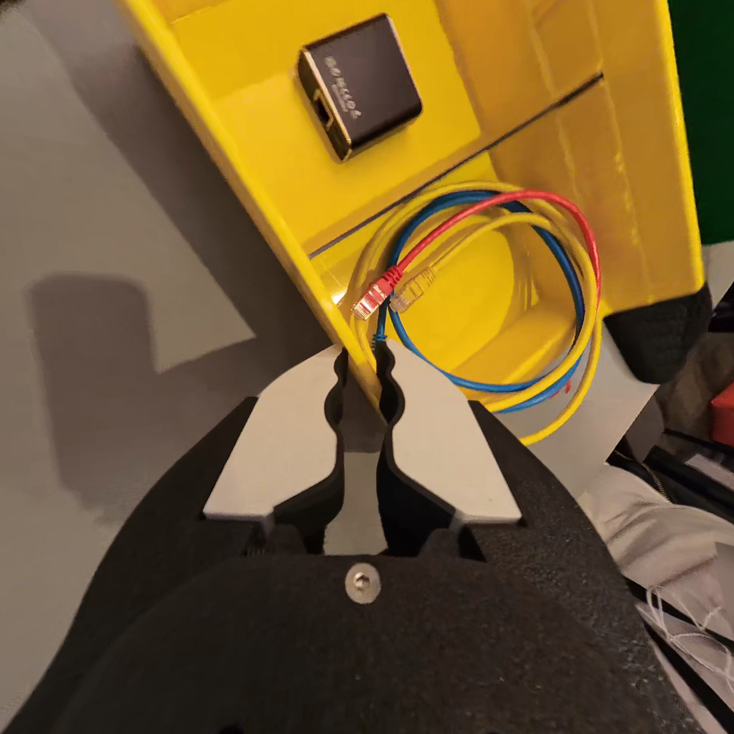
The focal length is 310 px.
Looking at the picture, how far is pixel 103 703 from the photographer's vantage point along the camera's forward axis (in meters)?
0.04

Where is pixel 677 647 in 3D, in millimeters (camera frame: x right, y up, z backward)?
(323, -291, -320)

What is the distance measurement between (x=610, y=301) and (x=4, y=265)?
14.61 inches

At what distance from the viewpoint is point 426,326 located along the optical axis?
23.5 cm

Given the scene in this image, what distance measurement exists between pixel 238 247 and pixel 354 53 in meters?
0.12

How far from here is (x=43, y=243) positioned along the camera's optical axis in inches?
6.08

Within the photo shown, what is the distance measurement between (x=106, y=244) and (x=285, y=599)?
199mm

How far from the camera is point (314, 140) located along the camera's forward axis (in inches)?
7.24

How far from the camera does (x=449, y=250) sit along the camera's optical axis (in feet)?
0.74

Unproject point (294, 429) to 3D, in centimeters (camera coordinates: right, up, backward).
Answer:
(-2.0, -1.7, -8.3)

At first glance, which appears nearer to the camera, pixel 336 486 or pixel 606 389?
pixel 336 486

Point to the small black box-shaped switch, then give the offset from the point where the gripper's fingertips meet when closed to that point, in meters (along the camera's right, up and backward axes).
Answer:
(359, 85), offset (-0.003, 0.145, -0.024)

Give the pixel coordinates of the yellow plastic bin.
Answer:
[254,174]

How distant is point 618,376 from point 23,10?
0.51 m

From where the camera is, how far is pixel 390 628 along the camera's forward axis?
4.5cm

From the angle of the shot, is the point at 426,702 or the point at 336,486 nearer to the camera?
the point at 426,702

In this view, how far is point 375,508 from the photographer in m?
0.26

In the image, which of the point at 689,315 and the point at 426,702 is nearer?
the point at 426,702

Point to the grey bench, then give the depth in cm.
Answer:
(99, 198), 16.0 cm

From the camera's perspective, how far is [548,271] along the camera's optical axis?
25.1 centimetres
